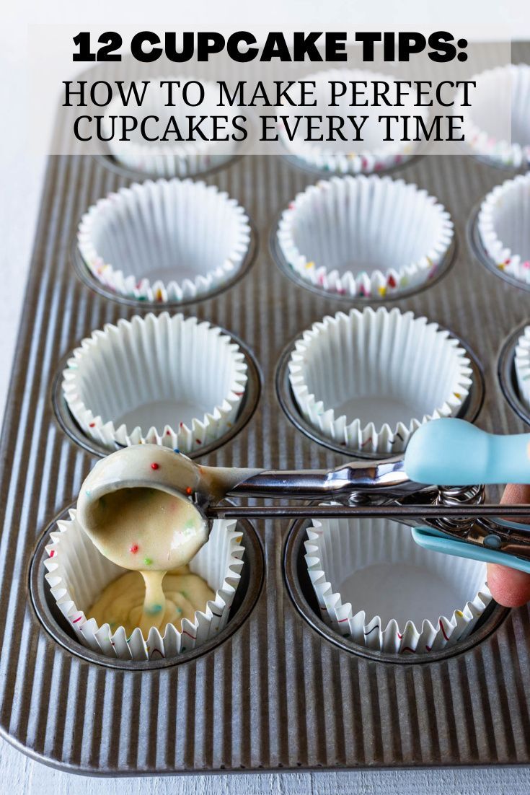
**Question:** The spot at (145, 121) closer than the white cupcake liner at (99, 572)? (yes/no)
**Answer:** No

**Question:** What depth would a depth sensor at the camera report for the spot at (27, 59)? Answer in a sentence.
**Answer:** From the look of it, the spot at (27, 59) is 34.0 inches from the camera.

**Question:** Which is the more distant of the spot at (258, 340) and the spot at (57, 656)? Answer in a sentence.
**Answer:** Of the pair the spot at (258, 340) and the spot at (57, 656), the one farther out is the spot at (258, 340).

**Question:** How long would a straight line from the white cupcake liner at (99, 572) to the spot at (57, 656) be? Answer in a sentence.
**Answer:** The actual distance between the white cupcake liner at (99, 572) and the spot at (57, 656) is close to 2.0 inches.

